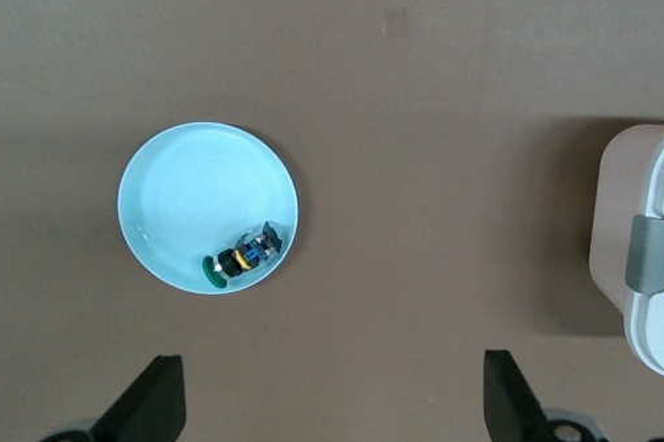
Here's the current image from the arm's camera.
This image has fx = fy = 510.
10 centimeters of clearance, enough for the plate? Answer yes or no.
Answer:
no
Could you estimate how far the plate is from the camera? Report lengths in cm.
Answer:
54 centimeters
What's the straight distance from the plate at (182, 191) over to the switch at (246, 255)? Report lengths in cm.
Answer:
10 centimeters
From this vantage point, how far off is the switch? Report lengths in cm.
Answer:
51 centimeters
